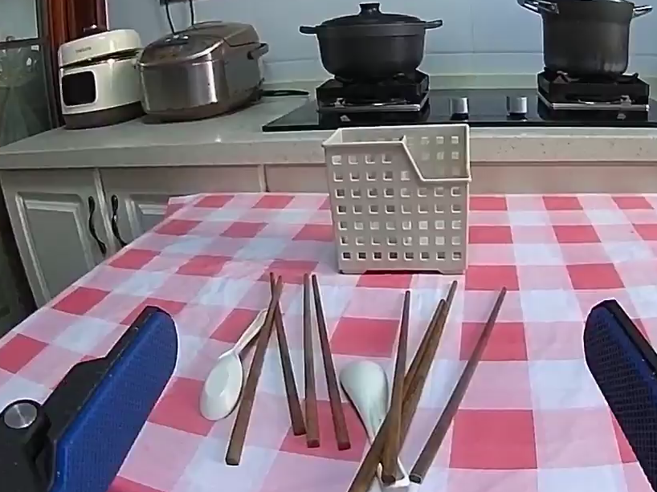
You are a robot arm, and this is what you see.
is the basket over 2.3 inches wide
Yes
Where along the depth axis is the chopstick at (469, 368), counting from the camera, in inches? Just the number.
14.3
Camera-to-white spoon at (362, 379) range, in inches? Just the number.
13.5
